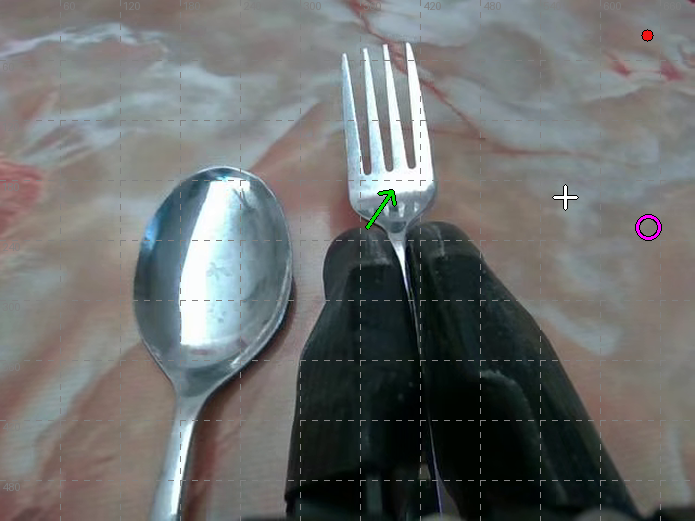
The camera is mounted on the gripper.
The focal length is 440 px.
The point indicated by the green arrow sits 13.3 cm from the camera.
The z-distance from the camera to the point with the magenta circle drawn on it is 14.8 cm.
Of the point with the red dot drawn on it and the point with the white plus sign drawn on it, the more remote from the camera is the point with the red dot drawn on it.
